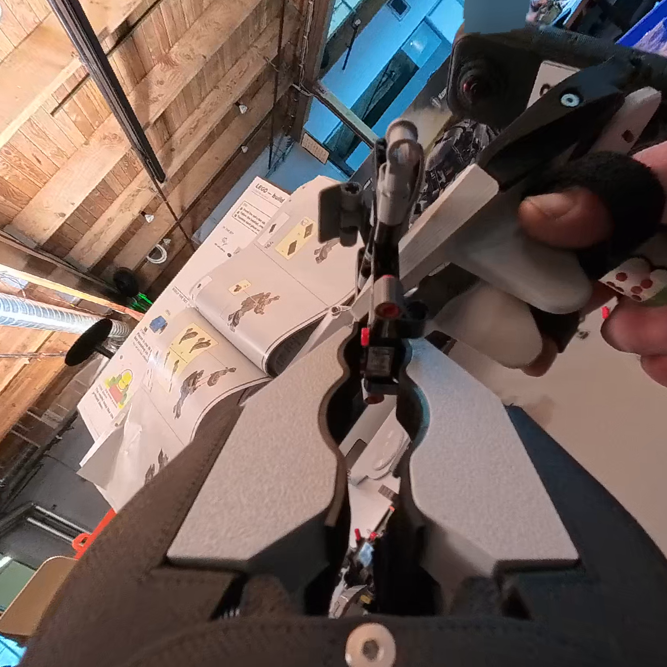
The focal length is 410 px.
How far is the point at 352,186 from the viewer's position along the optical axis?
0.432ft

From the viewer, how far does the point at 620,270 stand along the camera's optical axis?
14.7cm

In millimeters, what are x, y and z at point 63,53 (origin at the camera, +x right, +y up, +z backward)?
(-1859, 1943, -3270)

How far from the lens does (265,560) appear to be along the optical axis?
62 millimetres

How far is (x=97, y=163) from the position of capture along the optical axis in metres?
4.434

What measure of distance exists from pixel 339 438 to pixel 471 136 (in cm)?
68.9

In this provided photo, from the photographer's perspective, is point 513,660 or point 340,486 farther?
point 340,486

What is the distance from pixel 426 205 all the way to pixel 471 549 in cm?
61.8

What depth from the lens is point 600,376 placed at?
0.971ft

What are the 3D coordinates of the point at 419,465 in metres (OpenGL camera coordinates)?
(0.017, -0.026, -0.076)

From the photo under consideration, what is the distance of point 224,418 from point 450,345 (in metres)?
0.534

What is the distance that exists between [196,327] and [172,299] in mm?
115

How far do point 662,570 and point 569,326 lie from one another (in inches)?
5.26

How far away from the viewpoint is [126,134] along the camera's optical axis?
13.657 feet

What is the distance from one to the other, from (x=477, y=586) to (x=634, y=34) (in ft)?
2.179

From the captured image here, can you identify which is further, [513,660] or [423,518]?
[423,518]

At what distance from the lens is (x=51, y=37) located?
3.262 m

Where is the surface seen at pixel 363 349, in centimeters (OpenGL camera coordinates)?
(1.0, -0.5, -12.3)

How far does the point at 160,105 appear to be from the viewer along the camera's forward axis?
14.984ft

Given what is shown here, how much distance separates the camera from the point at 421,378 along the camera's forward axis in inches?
3.94
